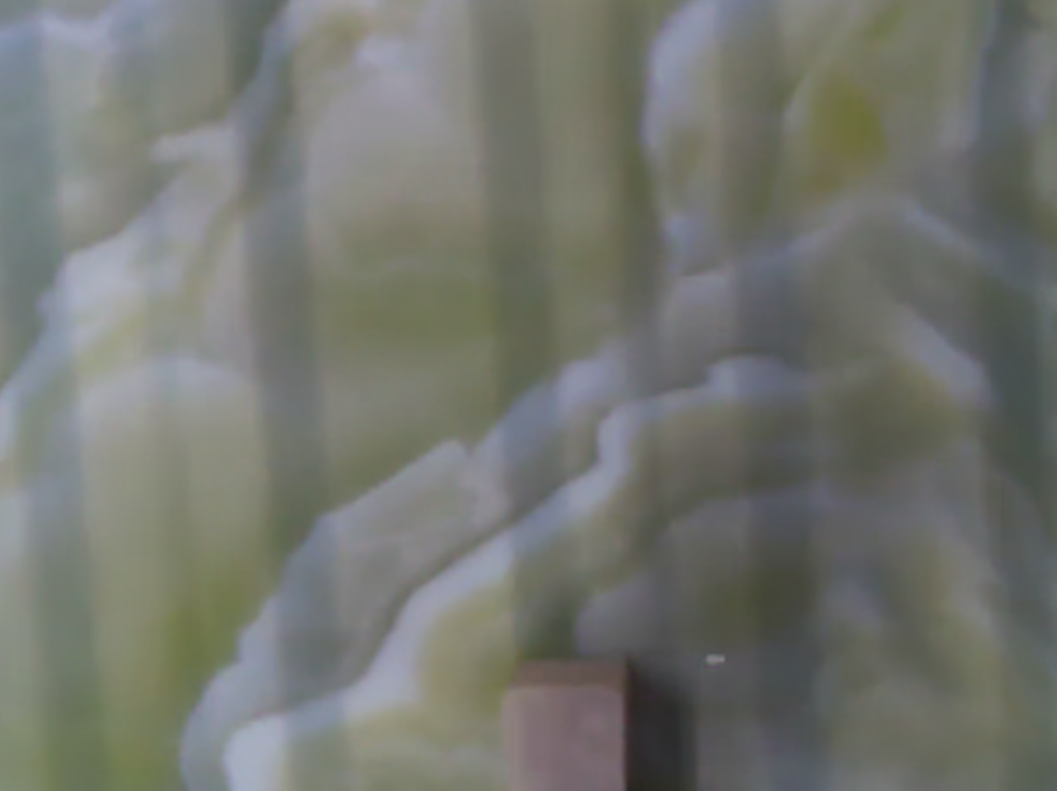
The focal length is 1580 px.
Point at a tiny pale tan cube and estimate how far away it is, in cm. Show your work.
Position in the image: (568, 694)
Edge pixels: (505, 735), (624, 735)
Size in pixels = 624 - 505 = 119 px
Actual size: about 1.9 cm
Depth = focal length * actual size / size in pixels = 1580 * 1.9 / 119 = 25.2 cm
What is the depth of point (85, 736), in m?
0.264
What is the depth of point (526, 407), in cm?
26.0
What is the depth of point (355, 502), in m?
0.261
